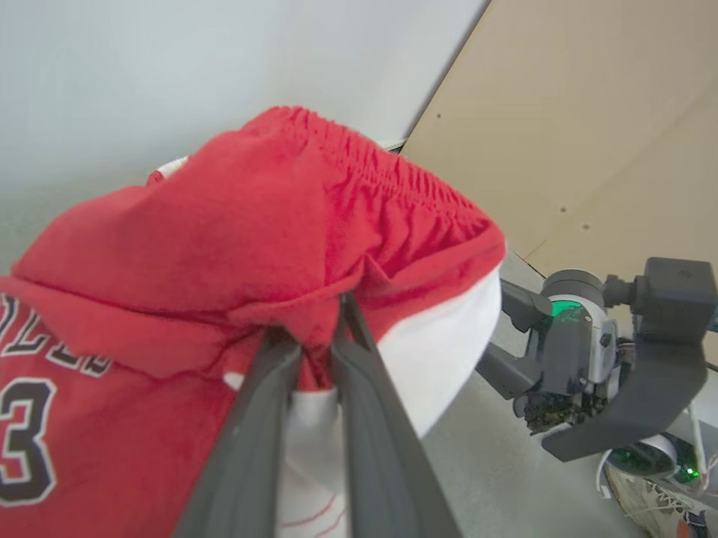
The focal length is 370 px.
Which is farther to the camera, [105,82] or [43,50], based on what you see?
[105,82]

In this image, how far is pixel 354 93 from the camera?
77.1 cm

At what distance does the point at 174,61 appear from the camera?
0.414 m

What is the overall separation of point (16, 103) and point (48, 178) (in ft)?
0.340

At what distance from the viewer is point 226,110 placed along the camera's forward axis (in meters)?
0.532

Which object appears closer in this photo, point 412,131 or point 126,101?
point 126,101

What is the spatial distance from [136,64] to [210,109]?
0.135 meters

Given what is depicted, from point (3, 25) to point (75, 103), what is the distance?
0.099 meters

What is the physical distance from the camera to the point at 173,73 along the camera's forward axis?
423 millimetres

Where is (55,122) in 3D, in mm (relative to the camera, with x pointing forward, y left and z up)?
(351, 337, 163)

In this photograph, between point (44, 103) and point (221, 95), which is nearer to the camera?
point (44, 103)

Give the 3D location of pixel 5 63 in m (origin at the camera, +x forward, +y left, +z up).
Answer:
(0.280, 0.329, 0.193)

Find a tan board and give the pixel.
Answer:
(640, 113)

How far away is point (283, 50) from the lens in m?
0.536

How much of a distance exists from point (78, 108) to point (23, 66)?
0.069 meters

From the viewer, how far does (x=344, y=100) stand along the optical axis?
765 mm

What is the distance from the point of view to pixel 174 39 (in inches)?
15.49

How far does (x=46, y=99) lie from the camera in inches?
12.94

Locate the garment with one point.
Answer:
(251, 217)
